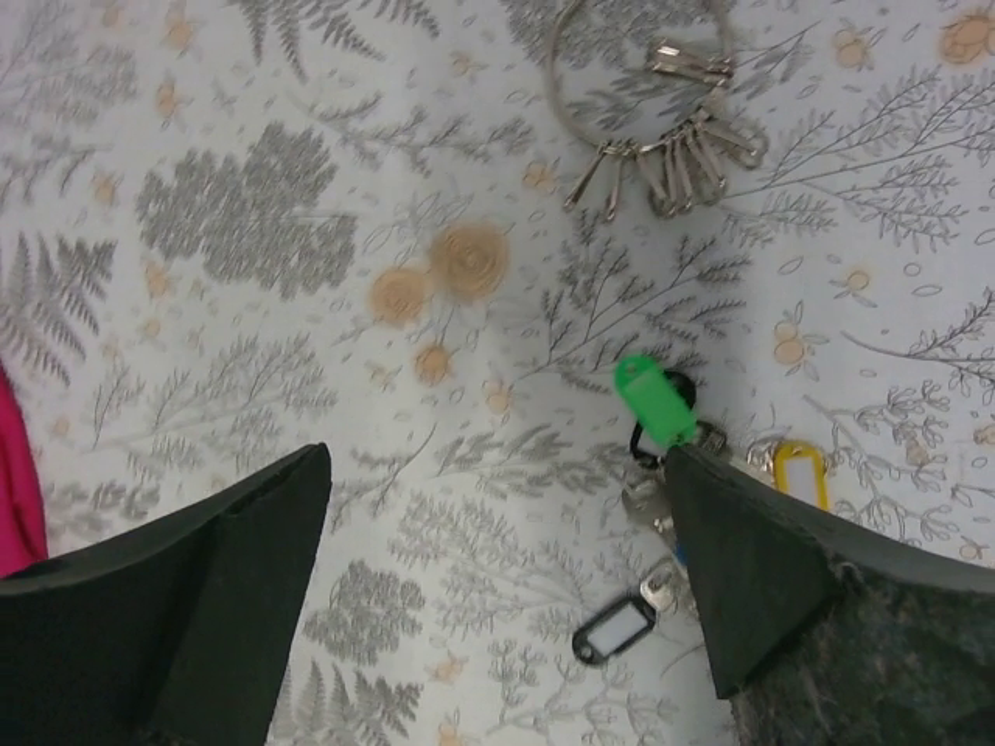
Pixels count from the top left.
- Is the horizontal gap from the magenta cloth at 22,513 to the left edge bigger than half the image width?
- no
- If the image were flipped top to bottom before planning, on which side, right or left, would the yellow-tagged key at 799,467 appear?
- right
